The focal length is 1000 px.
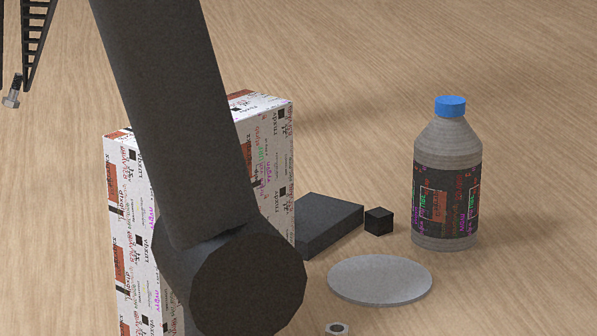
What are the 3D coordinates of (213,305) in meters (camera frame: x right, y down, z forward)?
(-0.052, 0.083, 0.607)

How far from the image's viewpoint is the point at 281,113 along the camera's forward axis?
838 mm

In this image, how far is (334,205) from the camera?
105.5 centimetres

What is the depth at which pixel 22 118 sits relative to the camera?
1.400m

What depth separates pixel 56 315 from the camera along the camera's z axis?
2.918 ft

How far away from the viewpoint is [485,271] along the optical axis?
96.0cm

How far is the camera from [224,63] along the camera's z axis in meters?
1.651

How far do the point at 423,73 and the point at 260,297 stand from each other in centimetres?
102.1

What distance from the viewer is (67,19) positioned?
77.07 inches

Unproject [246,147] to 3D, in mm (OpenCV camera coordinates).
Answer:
(-42, -17, 815)

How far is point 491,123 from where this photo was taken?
4.457 feet

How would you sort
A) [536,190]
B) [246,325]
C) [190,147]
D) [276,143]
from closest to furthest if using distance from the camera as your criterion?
[190,147], [246,325], [276,143], [536,190]

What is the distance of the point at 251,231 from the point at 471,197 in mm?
429

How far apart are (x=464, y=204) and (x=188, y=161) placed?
46.1cm

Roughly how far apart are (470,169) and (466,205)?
0.037 meters

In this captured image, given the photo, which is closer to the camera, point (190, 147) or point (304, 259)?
point (190, 147)

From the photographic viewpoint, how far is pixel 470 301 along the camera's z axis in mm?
905

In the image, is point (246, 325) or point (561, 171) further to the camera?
point (561, 171)

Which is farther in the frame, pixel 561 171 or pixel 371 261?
pixel 561 171

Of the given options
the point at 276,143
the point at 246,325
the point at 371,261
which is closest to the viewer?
the point at 246,325

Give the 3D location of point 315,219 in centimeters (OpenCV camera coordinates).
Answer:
(1.7, 5.2, 102.4)

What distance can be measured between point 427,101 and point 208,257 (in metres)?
0.903

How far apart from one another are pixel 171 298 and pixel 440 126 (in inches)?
13.03
